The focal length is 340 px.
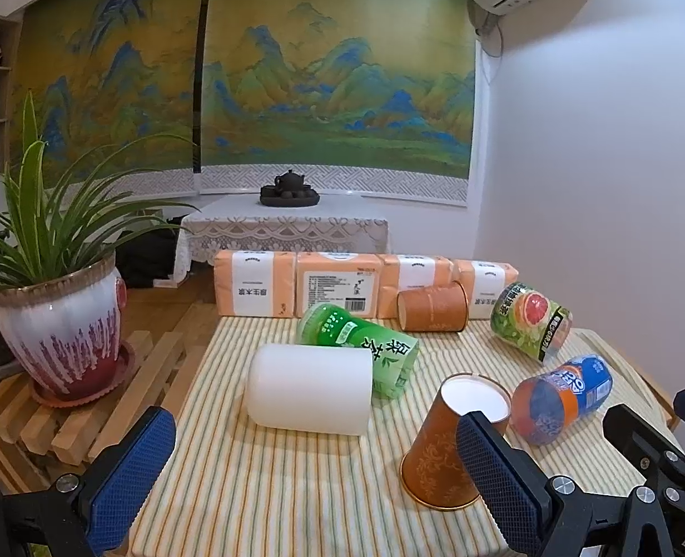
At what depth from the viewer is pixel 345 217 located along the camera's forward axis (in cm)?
112.0

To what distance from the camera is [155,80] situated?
4.622ft

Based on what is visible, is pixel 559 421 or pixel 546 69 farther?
pixel 546 69

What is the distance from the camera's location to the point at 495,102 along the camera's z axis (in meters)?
1.578

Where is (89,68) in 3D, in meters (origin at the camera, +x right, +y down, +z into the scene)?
(-1.416, -1.283, 1.299)

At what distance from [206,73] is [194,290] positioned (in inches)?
45.25

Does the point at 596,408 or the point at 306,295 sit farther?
the point at 306,295

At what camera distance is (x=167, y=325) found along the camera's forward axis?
100.5cm

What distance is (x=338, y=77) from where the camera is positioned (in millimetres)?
1543

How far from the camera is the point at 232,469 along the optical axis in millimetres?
221

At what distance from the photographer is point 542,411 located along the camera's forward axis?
0.251 meters

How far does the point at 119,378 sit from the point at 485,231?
1.853 m

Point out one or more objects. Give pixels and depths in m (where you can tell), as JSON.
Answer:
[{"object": "white cup", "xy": [309, 388], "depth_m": 0.241}, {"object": "orange paper cup", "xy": [448, 447]}, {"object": "grapefruit-print cup", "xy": [529, 319], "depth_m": 0.384}, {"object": "green cup", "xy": [359, 344]}, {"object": "potted plant", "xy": [59, 319], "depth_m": 0.227}]

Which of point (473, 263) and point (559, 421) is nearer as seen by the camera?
point (559, 421)

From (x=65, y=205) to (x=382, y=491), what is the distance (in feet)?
7.386

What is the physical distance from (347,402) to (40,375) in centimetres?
30.8

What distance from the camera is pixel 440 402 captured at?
0.203 metres

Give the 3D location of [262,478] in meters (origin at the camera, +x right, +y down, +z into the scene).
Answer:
(-0.058, 0.148, 0.218)
